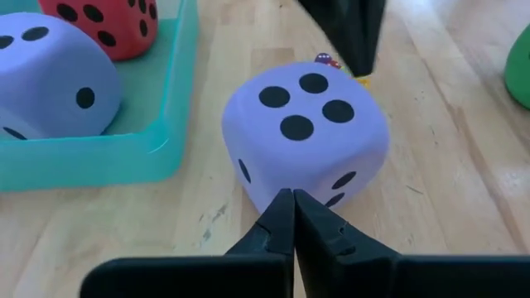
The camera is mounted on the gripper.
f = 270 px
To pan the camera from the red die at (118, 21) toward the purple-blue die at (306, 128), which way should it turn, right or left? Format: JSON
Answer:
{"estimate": "right"}
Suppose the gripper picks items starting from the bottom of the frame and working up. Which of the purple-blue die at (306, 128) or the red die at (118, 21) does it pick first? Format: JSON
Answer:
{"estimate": "the purple-blue die"}
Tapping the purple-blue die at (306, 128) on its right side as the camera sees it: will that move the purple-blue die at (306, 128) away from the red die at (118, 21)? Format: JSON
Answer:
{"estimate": "no"}
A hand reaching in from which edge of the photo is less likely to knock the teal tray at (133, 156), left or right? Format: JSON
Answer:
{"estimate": "right"}
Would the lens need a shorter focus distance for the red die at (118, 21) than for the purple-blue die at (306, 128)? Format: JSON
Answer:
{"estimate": "no"}
